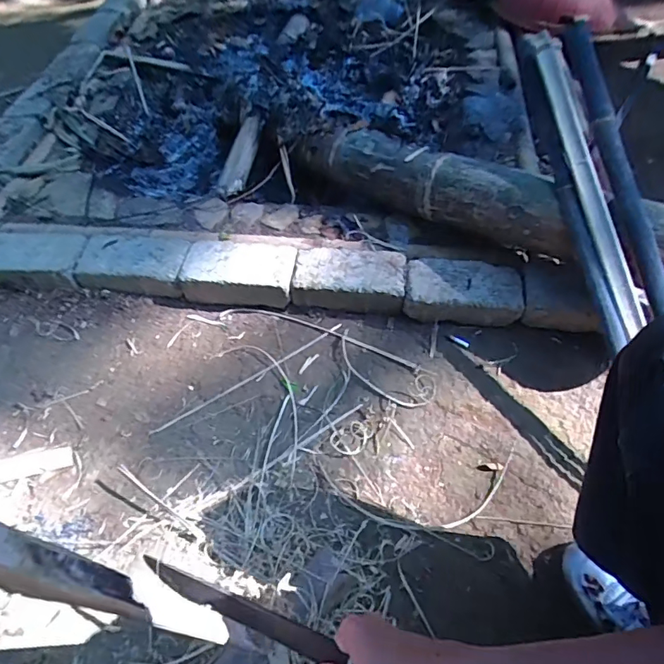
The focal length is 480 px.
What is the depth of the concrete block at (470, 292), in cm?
88.6
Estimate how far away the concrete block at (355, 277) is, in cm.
90.8
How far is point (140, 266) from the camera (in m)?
0.92
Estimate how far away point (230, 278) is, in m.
0.90
